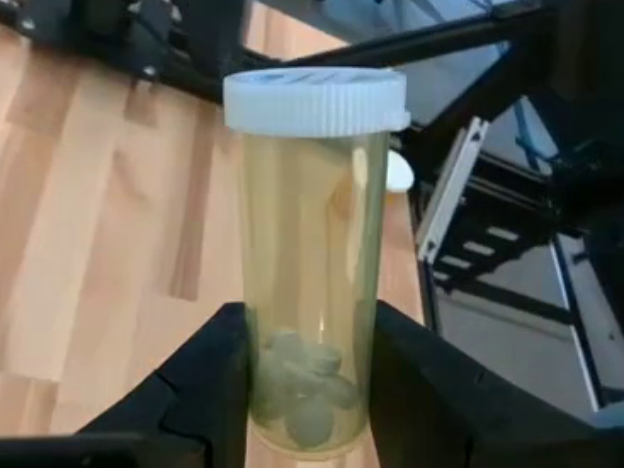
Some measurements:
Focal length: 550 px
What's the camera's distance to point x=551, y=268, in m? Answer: 2.174
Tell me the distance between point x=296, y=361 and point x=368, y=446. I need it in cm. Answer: 38.7
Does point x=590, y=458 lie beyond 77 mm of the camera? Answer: No.
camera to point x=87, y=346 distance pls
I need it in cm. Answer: 36.2
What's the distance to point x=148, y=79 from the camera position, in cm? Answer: 47.8
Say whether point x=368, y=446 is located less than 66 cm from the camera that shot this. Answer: Yes.
